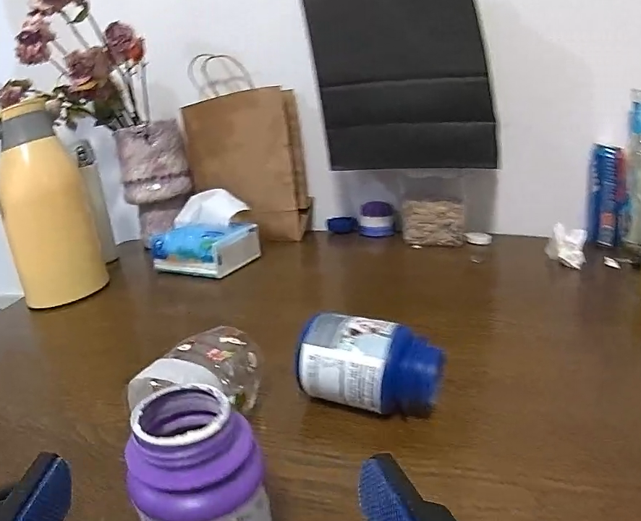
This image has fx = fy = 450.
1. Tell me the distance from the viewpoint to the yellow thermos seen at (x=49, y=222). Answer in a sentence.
The distance between the lens and the yellow thermos seen at (x=49, y=222) is 53.5 cm.
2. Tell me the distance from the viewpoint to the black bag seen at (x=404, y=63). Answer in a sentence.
The distance between the lens and the black bag seen at (x=404, y=63) is 56.9 cm.
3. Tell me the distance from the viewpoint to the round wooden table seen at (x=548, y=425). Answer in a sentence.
The distance between the lens and the round wooden table seen at (x=548, y=425) is 27.9 cm.
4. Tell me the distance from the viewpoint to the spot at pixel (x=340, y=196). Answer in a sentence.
The distance between the lens and the spot at pixel (x=340, y=196) is 79.2 cm.
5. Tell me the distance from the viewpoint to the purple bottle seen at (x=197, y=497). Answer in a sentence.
The distance between the lens and the purple bottle seen at (x=197, y=497) is 14.9 cm.
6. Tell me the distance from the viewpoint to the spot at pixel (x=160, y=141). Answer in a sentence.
The distance between the lens and the spot at pixel (x=160, y=141) is 73.4 cm.
